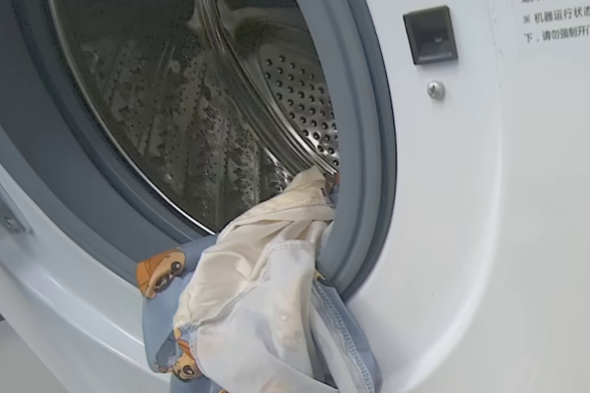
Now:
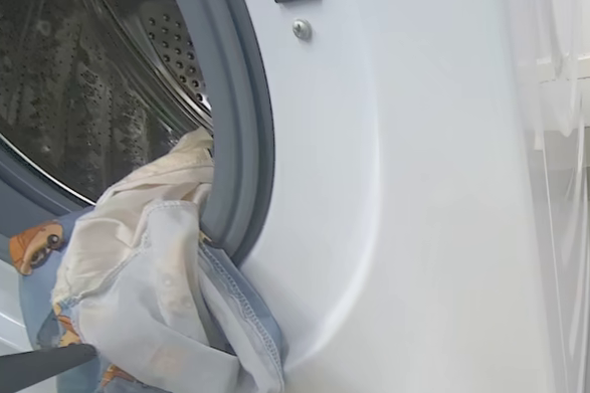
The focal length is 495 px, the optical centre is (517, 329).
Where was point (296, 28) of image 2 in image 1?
[430, 89]
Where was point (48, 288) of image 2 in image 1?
[170, 313]
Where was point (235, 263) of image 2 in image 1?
[343, 300]
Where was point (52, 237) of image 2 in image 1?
[175, 264]
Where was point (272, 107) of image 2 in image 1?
[397, 158]
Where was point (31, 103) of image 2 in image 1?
[159, 134]
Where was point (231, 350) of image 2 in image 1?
[333, 382]
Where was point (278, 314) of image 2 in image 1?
[377, 349]
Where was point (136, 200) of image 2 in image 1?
[255, 235]
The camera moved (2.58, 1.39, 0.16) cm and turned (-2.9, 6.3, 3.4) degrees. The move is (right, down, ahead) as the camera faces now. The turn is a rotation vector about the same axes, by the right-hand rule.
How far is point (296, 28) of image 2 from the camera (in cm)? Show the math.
In image 1: (430, 89)
Lens distortion: too large to triangulate
Depth: about 21.1 cm
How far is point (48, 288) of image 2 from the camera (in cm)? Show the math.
In image 1: (170, 313)
Lens distortion: too large to triangulate
Depth: about 31.8 cm
